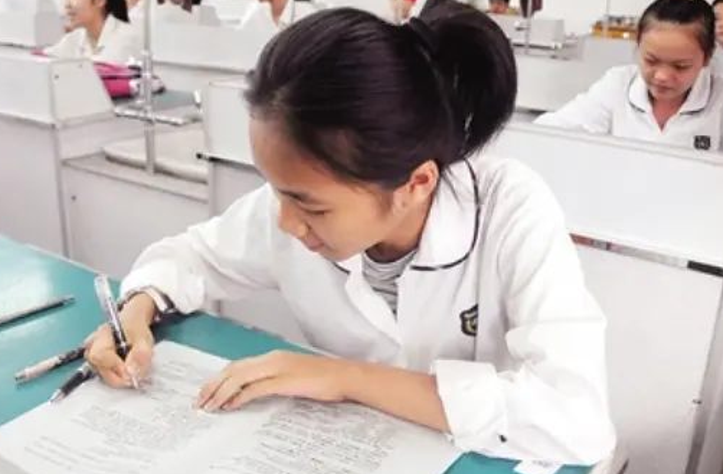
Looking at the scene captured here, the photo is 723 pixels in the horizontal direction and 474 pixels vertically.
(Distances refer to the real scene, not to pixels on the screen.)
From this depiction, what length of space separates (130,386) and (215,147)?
129 centimetres

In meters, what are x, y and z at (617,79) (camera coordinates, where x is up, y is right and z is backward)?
(0.46, 0.76, -2.49)

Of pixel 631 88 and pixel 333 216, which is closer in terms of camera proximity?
pixel 333 216

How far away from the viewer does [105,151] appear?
274 centimetres

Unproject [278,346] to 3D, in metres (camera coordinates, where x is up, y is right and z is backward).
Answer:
(-0.15, -0.11, -1.15)

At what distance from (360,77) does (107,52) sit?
10.2 feet

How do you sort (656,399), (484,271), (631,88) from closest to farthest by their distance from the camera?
(484,271), (656,399), (631,88)

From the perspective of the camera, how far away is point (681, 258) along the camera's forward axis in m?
1.56

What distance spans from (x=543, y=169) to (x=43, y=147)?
169 centimetres

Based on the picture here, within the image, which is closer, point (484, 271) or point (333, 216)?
point (333, 216)

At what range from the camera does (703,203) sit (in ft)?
5.02

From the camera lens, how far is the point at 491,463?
0.89 metres

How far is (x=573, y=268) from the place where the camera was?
3.36 ft

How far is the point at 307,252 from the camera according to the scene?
1.18 m

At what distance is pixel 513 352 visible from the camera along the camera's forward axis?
1.00 meters

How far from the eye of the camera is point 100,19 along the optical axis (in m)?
3.68

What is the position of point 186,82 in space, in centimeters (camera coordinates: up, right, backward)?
(74, -84, -408)

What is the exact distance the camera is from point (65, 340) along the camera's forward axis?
114cm

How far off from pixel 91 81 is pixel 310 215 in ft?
6.58

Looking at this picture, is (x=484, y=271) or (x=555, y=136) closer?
(x=484, y=271)

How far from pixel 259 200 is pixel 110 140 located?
1.72 m

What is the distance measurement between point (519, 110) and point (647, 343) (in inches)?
60.4

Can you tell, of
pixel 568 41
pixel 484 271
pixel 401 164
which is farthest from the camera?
pixel 568 41
